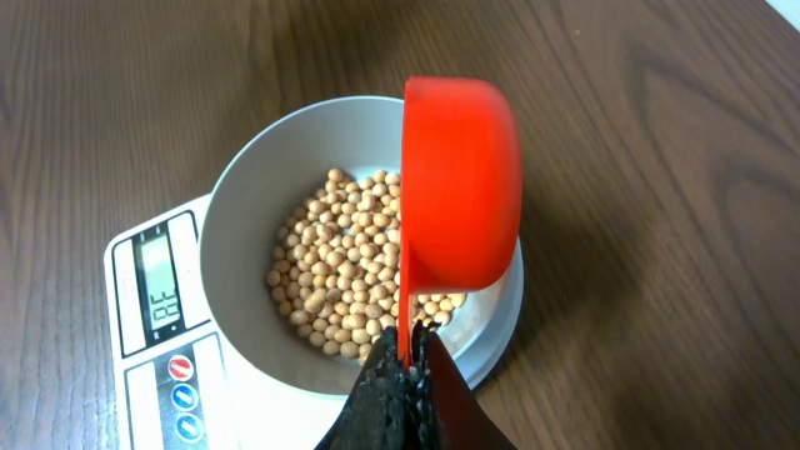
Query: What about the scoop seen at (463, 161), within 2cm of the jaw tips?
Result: no
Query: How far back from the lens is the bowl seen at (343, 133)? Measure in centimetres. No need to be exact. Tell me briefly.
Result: The bowl has a depth from the camera of 19cm.
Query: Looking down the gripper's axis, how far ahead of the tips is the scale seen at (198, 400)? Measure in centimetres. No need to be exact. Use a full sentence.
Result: The scale lies ahead of the gripper tips, along the gripper axis, by 7cm.
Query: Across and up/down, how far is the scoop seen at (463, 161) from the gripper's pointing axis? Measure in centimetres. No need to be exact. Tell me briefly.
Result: Move the gripper 2cm right and 4cm up.
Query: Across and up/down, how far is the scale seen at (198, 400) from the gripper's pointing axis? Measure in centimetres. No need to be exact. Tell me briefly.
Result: Move 10cm left and 9cm down.
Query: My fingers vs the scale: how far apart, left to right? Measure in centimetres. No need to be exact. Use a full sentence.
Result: The left/right displacement of the scale relative to the tool tip is 10cm left.
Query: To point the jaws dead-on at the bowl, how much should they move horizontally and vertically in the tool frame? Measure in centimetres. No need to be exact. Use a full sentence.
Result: The end effector points straight at the bowl after shifting 3cm left and 3cm up.
